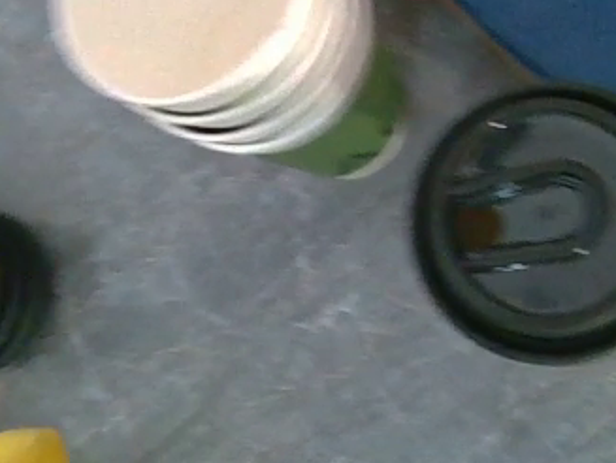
**Please tell me the depth of point 315,319 as seen from the camera.
(A) 23.1cm
(B) 36.3cm**
(B)

**Where along the depth axis is point 240,106, counting from the camera?
(A) 43.9cm
(B) 6.0cm
(C) 11.6cm
(D) 22.6cm**
(D)

**Point 108,255 and point 313,132: which of them is farther from the lens?
(A) point 108,255
(B) point 313,132**
(A)

